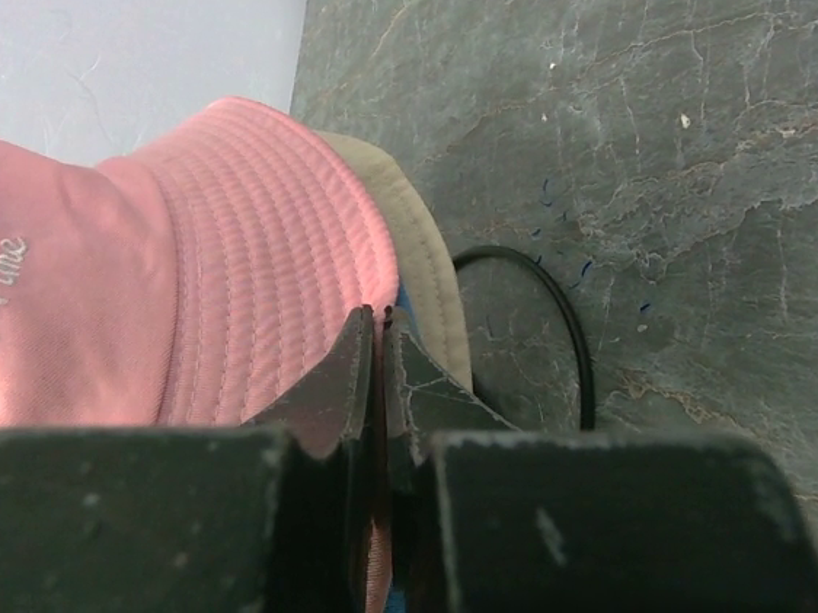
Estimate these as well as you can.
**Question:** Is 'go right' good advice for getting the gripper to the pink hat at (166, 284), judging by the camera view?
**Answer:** no

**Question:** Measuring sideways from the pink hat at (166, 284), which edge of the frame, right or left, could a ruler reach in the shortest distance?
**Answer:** left

